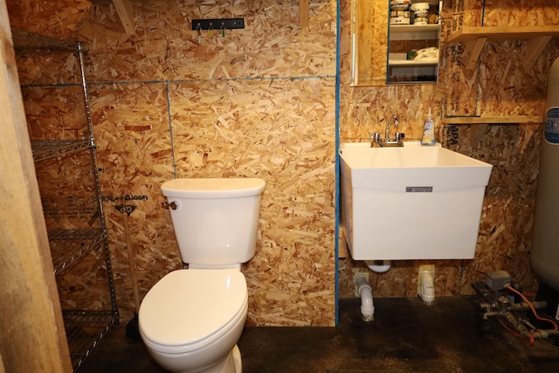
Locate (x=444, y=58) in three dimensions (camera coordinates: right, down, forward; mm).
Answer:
(907, -707, 2057)

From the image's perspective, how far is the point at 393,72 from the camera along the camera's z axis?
2068 mm

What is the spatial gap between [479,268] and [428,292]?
1.25 ft

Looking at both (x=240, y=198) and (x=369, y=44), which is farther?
(x=369, y=44)

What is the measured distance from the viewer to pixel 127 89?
73.8 inches

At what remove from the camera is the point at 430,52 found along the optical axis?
205cm

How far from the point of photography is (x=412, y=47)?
2057 millimetres

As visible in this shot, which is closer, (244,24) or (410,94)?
(244,24)

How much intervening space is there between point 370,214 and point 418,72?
3.08 ft

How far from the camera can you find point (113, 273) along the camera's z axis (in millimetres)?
2100

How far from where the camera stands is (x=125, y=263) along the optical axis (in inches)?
81.9

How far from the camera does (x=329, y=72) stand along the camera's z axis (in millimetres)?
1794

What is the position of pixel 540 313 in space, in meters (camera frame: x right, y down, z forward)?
(1.42, 0.69, 2.04)

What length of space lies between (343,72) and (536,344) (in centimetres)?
173

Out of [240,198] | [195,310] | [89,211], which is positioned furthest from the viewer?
[89,211]

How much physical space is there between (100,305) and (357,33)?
6.90 ft

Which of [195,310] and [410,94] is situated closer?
[195,310]

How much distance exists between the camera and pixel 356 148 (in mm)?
2029

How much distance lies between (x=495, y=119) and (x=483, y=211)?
22.5 inches

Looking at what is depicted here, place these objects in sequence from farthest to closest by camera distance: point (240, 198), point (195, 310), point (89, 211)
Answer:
point (89, 211)
point (240, 198)
point (195, 310)

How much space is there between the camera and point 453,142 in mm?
2131

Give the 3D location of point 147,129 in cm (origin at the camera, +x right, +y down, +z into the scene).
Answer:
(-68, -29, 191)

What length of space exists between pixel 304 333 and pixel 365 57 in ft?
5.09
